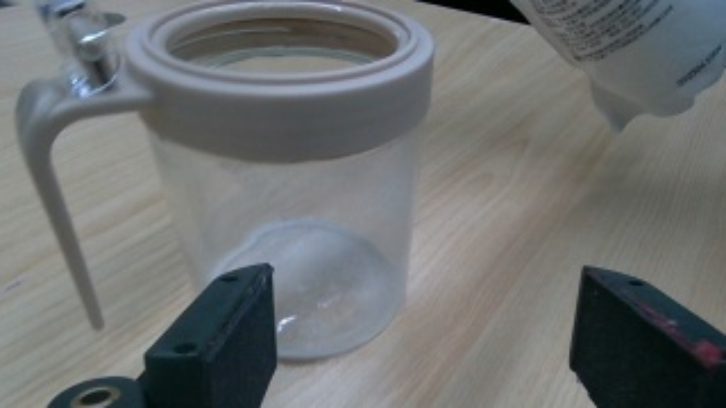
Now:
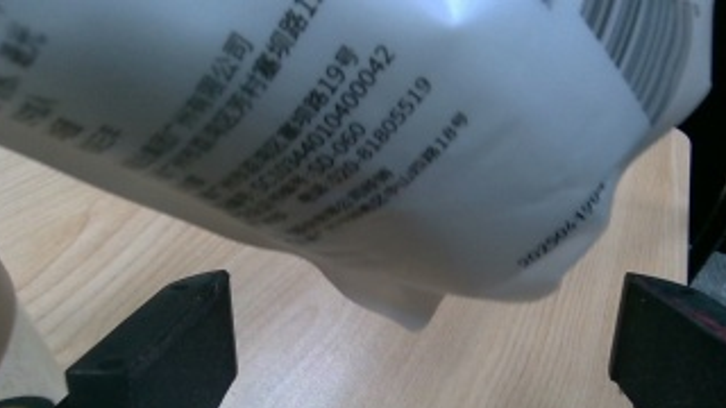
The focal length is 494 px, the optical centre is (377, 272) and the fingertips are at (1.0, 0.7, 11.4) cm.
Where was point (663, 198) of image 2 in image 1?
out of view
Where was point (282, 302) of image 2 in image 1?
[469, 167]
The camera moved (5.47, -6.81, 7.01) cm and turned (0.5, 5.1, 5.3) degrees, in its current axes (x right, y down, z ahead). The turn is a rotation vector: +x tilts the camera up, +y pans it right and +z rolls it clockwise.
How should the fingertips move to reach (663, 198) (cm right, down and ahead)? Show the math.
In image 1: out of view, so can't triangulate
Estimated depth ≈ 26.8 cm
Right of the camera ≈ 15.7 cm
Down from the camera ≈ -4.1 cm
From the fingertips = (right, down, depth) - fingertips = (15.7, -4.1, 26.8) - (1.0, 0.7, 11.4) = (14.7, -4.8, 15.4) cm
Between the fingers? no
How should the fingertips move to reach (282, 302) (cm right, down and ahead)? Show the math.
In image 1: (469, 167)
Lens distortion: small
With the camera's turn undone = (469, 167) rotated by (-0.5, -5.1, -5.3) degrees = (414, 167)
Shift in y = 167 - 302 = -135 px
Pixels from centre = 167 - 272 = -105 px
Depth = (focal length · move down - pixels from centre · move ahead) / shift = (494 · (-6.81) - (-105) · 7.01) / (-135) = (-3364.14 - (-736.05)) / (-135) = -2628.09 / (-135) = 19.5 cm
Right of the camera = (x - centre x) · depth / focal length = (282 - 377) · 19.5 / 494 = -3.8 cm
Down from the camera = (y - centre y) · depth / focal length = (302 - 272) · 19.5 / 494 = 1.2 cm
From the fingertips = (right, down, depth) - fingertips = (-3.8, 1.2, 19.5) - (1.0, 0.7, 11.4) = (-4.8, 0.5, 8.1) cm
Between the fingers? no
